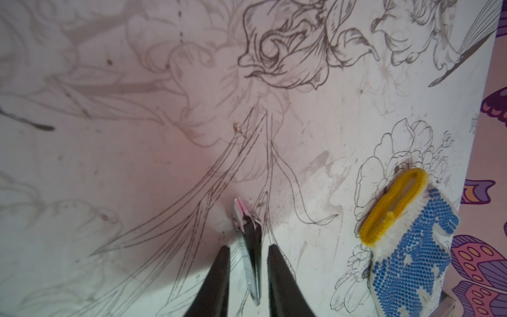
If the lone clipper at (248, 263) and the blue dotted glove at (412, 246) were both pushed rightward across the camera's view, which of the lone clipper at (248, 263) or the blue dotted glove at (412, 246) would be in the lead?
The blue dotted glove

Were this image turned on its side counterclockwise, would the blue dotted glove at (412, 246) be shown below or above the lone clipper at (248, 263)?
Above

